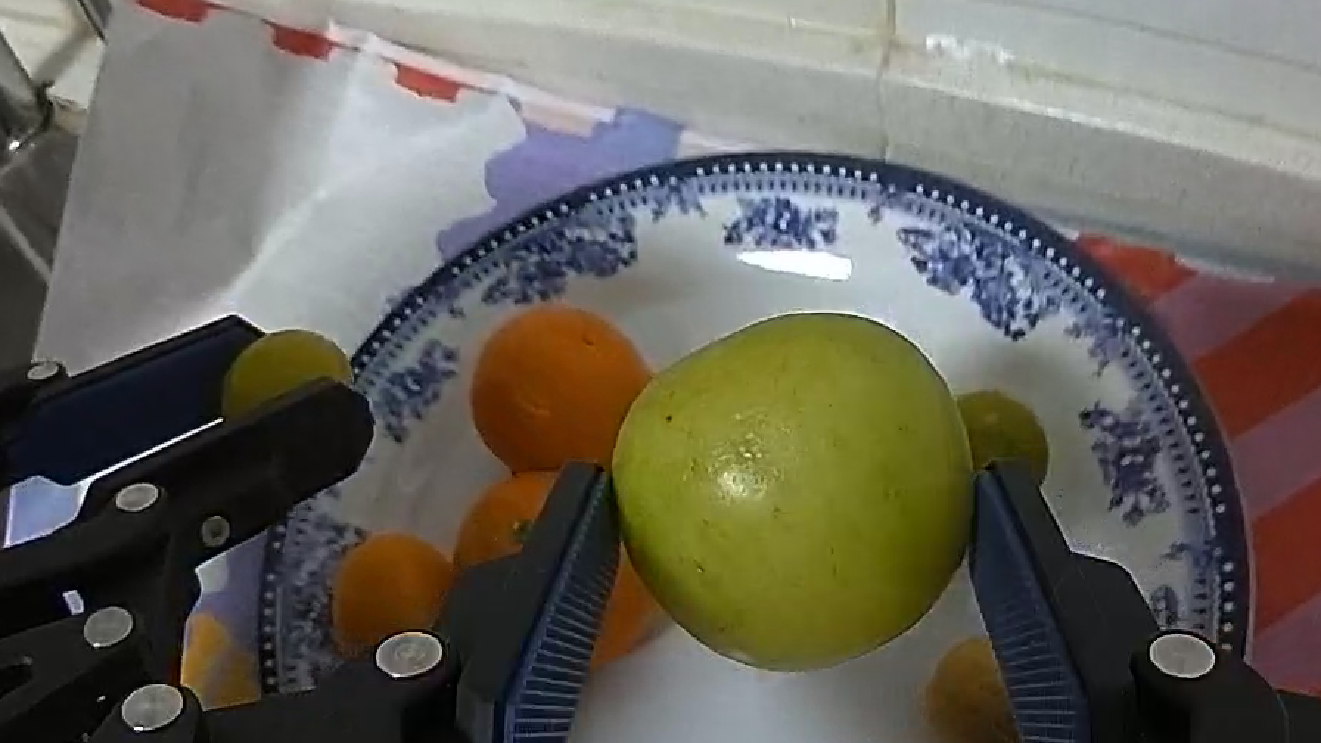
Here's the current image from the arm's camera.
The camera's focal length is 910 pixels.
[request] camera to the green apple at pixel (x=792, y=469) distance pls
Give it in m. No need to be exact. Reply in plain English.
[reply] The camera is separated from the green apple at pixel (x=792, y=469) by 0.10 meters.
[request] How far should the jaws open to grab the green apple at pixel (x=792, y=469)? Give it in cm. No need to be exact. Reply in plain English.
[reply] The green apple at pixel (x=792, y=469) has a width of 4 centimeters.
